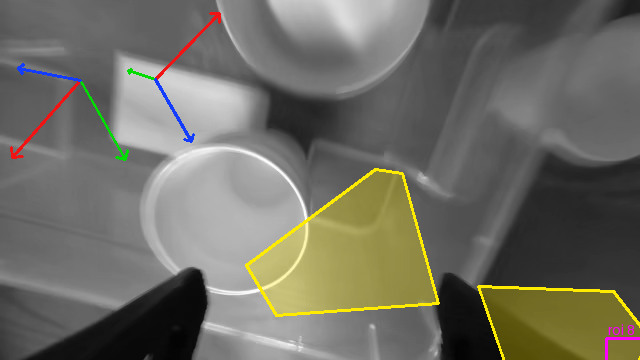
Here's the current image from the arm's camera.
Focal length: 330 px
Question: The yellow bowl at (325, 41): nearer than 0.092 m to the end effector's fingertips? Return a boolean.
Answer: false

